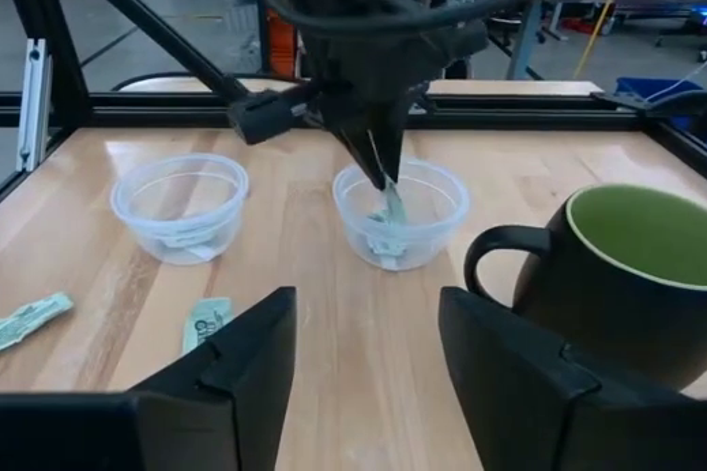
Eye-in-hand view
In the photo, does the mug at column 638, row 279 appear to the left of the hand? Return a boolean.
False
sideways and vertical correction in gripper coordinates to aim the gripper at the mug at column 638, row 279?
Right 0.130 meters, down 0.034 meters.
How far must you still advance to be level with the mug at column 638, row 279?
Approximately 0.079 meters.
